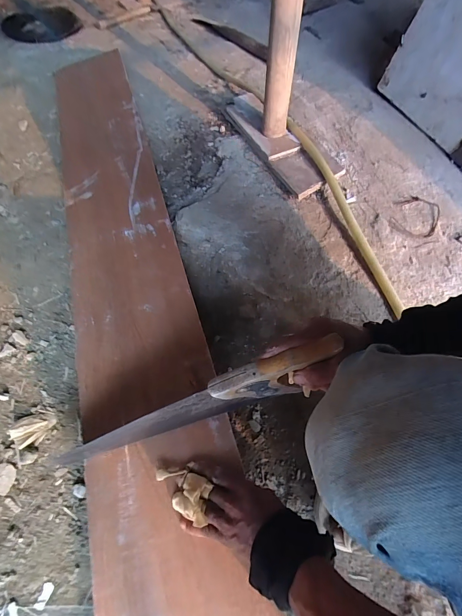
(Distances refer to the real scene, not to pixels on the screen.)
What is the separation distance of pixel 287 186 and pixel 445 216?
0.373 m

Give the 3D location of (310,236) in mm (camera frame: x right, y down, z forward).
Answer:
(177, -160, 693)

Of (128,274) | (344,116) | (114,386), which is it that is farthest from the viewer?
(344,116)

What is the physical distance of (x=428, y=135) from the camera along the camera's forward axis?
2.958 ft

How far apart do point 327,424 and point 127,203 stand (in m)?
0.763

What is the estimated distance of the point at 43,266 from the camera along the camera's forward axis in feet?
2.480

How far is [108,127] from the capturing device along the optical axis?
964 millimetres

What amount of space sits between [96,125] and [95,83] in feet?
0.774

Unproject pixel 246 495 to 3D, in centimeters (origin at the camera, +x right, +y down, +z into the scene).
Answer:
(2.1, 25.3, 42.0)

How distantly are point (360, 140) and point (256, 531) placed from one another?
0.941 meters

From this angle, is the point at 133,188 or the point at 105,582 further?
the point at 133,188

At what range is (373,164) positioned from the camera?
82.4cm

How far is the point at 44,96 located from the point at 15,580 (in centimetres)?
144.7

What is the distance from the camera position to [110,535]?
0.461 meters

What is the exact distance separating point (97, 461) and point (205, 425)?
0.619 ft

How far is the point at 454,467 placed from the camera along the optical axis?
0.403 feet

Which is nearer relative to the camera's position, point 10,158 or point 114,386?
point 114,386

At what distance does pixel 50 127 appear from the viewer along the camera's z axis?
1.070 m

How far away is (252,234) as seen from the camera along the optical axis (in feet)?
2.271

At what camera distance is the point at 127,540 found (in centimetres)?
45.3

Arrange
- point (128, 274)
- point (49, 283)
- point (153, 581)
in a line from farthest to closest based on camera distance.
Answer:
point (49, 283), point (128, 274), point (153, 581)

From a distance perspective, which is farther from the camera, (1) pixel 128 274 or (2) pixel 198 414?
(1) pixel 128 274

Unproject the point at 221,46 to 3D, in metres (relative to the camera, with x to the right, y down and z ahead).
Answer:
(-0.041, -1.115, 1.332)
